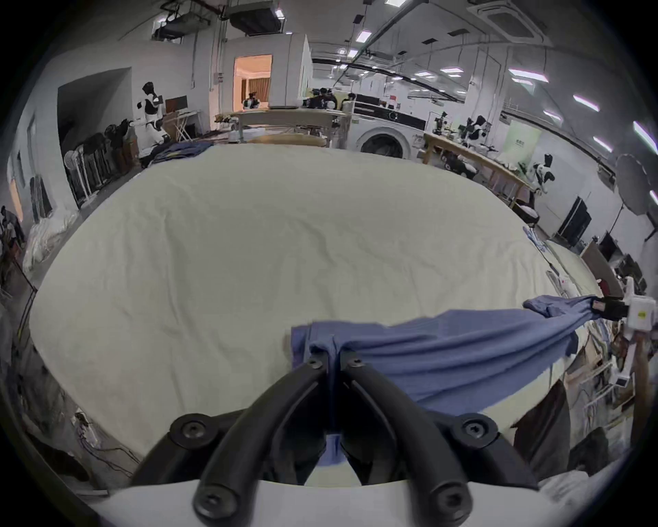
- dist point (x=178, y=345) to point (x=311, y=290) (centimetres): 18.1
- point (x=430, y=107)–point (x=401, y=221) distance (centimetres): 800.7
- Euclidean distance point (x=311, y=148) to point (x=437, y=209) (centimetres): 65.0
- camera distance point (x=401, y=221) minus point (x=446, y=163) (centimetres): -308.1
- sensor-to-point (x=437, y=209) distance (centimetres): 51.3
